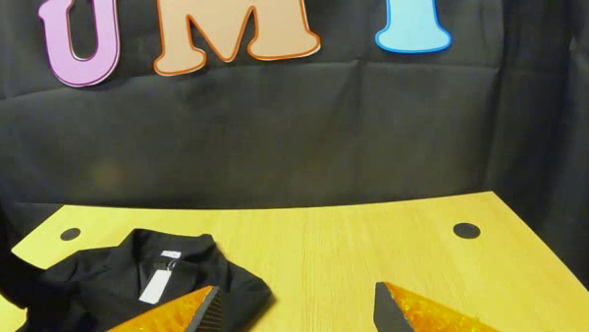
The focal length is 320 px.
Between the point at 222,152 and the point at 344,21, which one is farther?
the point at 222,152

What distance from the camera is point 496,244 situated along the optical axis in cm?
50.2

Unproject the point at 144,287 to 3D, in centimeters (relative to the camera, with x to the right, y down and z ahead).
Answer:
(-24.7, 22.4, 45.6)

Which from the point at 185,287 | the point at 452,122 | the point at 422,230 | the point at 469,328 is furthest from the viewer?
the point at 452,122

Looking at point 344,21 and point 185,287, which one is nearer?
point 185,287

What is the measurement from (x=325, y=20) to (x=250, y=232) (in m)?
0.510

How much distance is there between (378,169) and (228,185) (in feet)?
1.162

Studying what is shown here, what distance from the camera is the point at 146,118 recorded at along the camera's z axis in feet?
2.295

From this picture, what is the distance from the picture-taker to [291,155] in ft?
2.378

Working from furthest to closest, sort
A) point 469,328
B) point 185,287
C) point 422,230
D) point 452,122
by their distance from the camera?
point 452,122 → point 422,230 → point 185,287 → point 469,328

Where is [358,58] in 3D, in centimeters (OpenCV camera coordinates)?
(13.3, -25.4, 63.0)

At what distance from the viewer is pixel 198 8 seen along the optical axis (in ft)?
1.904

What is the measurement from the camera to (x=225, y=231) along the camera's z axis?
0.632m

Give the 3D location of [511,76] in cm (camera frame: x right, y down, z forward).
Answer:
(49.7, -23.9, 59.6)

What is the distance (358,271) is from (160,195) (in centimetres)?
54.7

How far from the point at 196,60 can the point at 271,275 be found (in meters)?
0.509

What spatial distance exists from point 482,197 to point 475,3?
51.0cm

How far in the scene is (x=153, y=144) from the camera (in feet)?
2.380

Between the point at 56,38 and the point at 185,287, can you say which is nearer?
the point at 185,287

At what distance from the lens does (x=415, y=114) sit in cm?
66.0

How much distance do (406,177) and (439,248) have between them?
24.2 centimetres

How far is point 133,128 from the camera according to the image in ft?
2.328

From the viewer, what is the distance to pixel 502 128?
0.650 m
